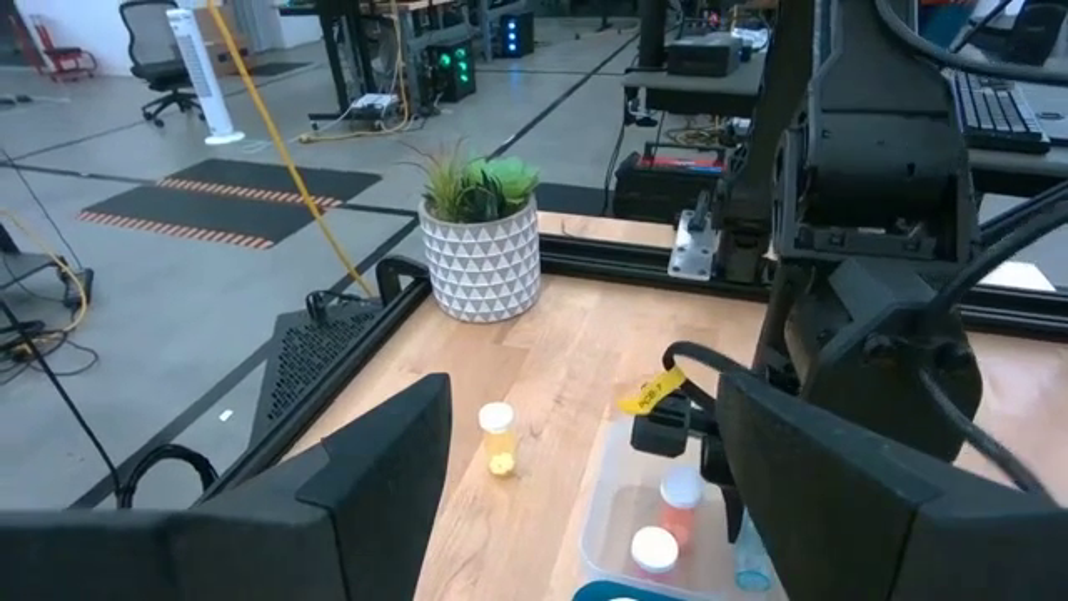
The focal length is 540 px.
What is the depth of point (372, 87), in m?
4.415
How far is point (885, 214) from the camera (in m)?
0.245
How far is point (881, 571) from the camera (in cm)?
6.3
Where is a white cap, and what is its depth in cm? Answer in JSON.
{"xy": [654, 545], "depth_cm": 31.6}
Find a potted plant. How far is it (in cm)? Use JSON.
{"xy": [476, 207], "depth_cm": 55.3}
